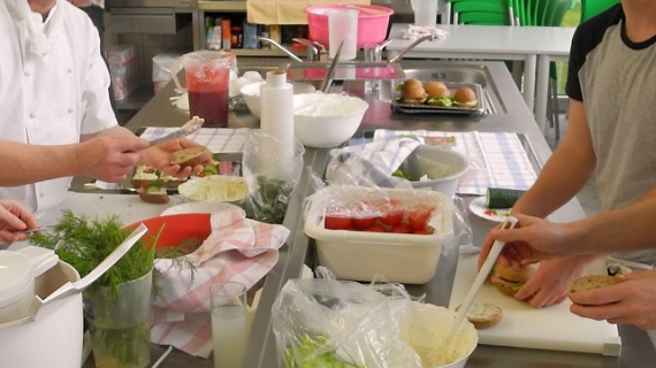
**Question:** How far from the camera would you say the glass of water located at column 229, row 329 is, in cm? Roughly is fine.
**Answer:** Estimated at 175cm.

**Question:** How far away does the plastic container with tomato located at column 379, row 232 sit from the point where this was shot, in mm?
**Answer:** It's roughly 1985mm from the lens.

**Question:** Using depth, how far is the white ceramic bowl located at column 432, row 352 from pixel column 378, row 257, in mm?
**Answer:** roughly 271mm

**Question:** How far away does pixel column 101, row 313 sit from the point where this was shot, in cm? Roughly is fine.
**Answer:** Around 173cm.

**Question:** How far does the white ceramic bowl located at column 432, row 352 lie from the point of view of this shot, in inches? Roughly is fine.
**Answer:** The camera is 69in from the white ceramic bowl located at column 432, row 352.

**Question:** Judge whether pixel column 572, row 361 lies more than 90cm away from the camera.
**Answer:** Yep.

